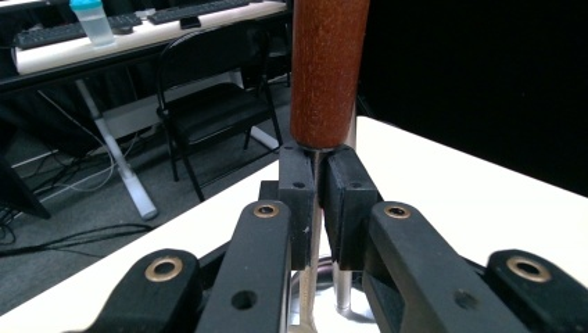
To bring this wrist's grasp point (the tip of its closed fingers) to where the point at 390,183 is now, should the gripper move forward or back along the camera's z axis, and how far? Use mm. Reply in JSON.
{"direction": "forward", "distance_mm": 377}

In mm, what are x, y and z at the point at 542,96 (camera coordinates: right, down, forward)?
(771, -218, 925)

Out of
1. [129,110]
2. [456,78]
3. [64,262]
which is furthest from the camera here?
[129,110]

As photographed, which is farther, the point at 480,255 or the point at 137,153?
the point at 137,153

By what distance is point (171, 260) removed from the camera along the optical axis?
62 millimetres

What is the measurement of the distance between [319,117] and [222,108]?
121.2 centimetres

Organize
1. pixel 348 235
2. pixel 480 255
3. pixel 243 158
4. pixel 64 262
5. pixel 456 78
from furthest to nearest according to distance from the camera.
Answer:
pixel 243 158 → pixel 64 262 → pixel 456 78 → pixel 480 255 → pixel 348 235

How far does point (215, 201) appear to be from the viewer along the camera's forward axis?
491 millimetres

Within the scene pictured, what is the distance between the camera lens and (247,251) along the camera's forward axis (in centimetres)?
6.1

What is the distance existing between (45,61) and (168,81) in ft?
1.118

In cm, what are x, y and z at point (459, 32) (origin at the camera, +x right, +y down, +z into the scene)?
(57.4, -46.6, 103.7)

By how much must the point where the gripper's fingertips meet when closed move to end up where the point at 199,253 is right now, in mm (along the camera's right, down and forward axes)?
(-140, 116, 299)

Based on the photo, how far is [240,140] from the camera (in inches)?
73.03

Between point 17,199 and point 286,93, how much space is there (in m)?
1.693

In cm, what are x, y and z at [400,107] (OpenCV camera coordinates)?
(49.0, -27.4, 139.0)

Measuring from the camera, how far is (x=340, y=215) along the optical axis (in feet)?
0.274

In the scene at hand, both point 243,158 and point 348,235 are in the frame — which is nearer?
point 348,235

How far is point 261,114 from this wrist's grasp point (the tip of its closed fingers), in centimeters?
114.8

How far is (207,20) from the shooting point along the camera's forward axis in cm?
121.4

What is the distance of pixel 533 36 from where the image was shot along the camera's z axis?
878mm

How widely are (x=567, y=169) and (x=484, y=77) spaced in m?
0.395

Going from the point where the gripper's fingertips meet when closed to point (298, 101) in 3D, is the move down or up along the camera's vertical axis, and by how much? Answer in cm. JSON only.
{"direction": "up", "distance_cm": 2.2}

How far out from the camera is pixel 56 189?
1.626m

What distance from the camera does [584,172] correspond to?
0.921m

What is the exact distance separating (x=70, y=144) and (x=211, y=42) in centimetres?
127.8

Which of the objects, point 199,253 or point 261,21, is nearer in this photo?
point 199,253

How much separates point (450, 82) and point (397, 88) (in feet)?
0.828
